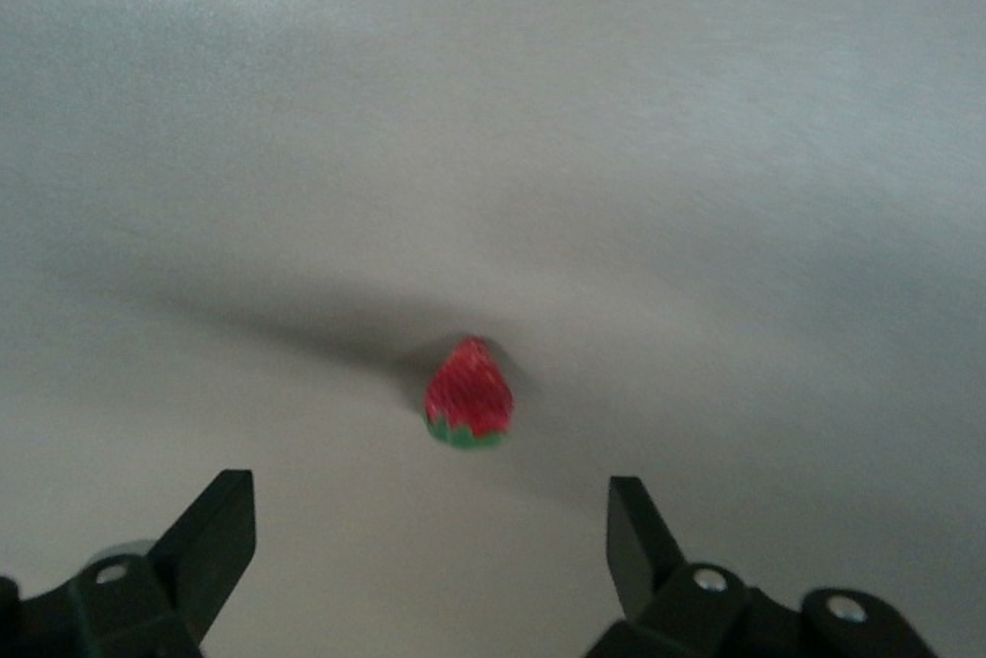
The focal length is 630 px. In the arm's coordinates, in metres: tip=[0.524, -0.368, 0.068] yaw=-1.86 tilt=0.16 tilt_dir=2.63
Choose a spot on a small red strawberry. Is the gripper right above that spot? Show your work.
Small red strawberry: pixel (468, 393)
Where the gripper would land: (446, 421)
Offset right in the image ~ 0.008 m
Offset up in the image ~ 0.010 m
Image right, in the arm's axes = (cos(yaw), sin(yaw)) = (cos(-1.86), sin(-1.86)) = (-0.285, -0.958)
Image up, in the arm's axes = (-sin(yaw), cos(yaw)) = (0.958, -0.285)
Move = offset right * image right + offset up * image up = 0.008 * (-0.285, -0.958) + 0.010 * (0.958, -0.285) = (0.007, -0.011) m
Goal = tip + move = (0.524, -0.368) + (0.007, -0.011) = (0.531, -0.379) m
Length of the move = sqrt(0.007**2 + (-0.011)**2) = 0.013 m
Lined up (within 0.02 m)? 0.013 < 0.02, so yes
